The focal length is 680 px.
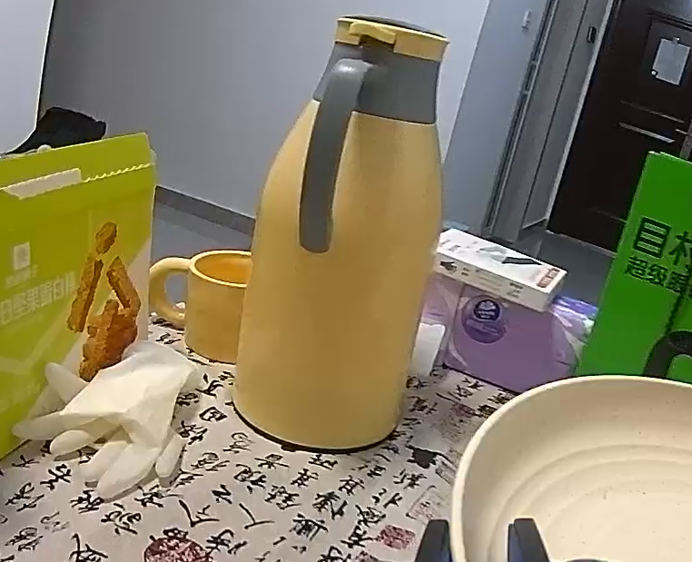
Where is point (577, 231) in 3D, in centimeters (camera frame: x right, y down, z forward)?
(172.0, -39.3, 490.5)

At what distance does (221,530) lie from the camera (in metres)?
0.42

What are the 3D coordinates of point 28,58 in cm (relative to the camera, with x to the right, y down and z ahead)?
(-134.4, -93.8, 249.9)

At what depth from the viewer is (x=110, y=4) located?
147.29 inches

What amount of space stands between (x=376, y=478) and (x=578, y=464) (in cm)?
32.2

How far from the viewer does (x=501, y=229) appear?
4.15 m

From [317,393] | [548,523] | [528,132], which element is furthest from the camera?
[528,132]

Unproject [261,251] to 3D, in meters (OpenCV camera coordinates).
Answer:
(-0.064, -0.022, 0.505)

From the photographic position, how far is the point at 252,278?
1.708ft

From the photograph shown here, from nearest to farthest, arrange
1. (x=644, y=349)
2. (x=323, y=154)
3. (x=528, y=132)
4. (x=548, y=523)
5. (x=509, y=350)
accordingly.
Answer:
1. (x=548, y=523)
2. (x=323, y=154)
3. (x=644, y=349)
4. (x=509, y=350)
5. (x=528, y=132)

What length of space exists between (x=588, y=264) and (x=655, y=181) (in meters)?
4.27

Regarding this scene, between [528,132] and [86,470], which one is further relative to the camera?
[528,132]

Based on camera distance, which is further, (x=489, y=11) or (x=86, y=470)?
(x=489, y=11)

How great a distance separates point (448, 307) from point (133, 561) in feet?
1.34

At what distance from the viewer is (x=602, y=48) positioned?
4578mm

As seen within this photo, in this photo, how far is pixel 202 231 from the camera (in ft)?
11.61

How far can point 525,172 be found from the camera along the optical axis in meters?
4.21

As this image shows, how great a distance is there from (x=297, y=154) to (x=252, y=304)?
12.0 cm

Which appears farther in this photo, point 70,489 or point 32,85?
point 32,85

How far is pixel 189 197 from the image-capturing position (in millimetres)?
3664

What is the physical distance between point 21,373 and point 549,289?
46.7 centimetres

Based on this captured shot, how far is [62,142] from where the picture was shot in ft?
7.75

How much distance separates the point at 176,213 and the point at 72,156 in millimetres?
3358
